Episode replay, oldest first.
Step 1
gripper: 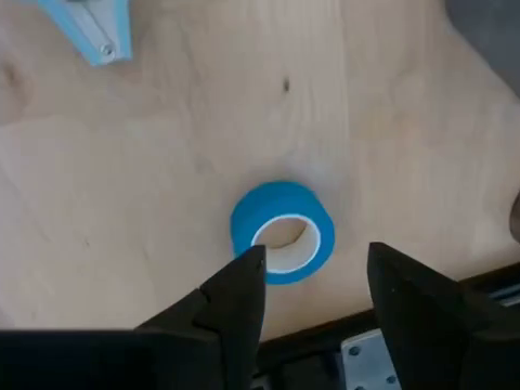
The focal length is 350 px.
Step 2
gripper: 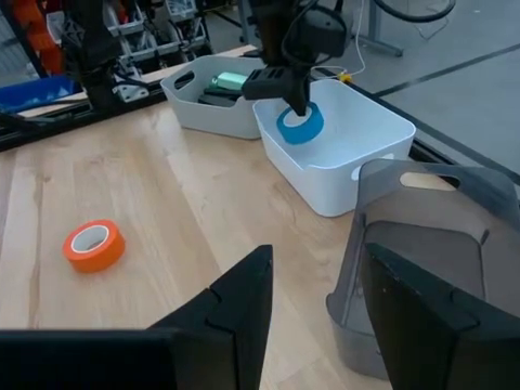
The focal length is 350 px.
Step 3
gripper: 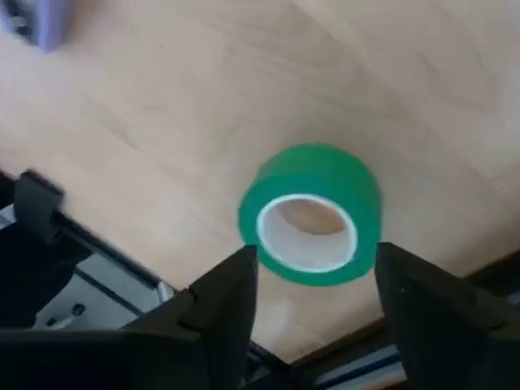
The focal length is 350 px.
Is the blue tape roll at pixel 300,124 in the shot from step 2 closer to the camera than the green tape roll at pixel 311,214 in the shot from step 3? No
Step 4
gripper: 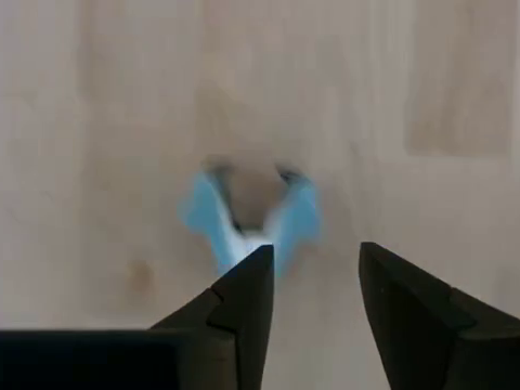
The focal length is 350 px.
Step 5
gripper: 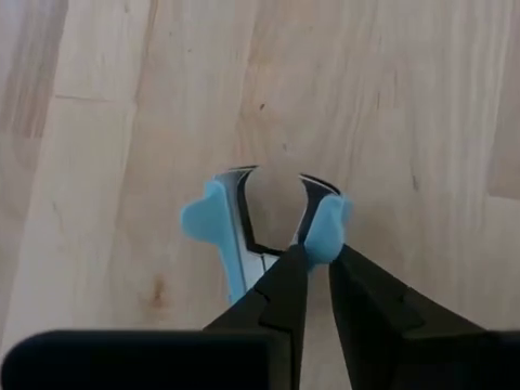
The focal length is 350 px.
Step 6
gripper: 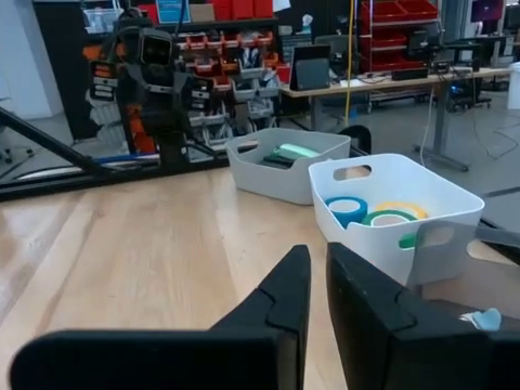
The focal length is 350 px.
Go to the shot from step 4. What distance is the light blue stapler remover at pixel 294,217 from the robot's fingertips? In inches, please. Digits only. 1.6
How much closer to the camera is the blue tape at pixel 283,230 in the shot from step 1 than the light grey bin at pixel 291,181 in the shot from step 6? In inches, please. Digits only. 12.2
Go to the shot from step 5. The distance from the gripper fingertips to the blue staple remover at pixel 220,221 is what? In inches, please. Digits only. 1.4
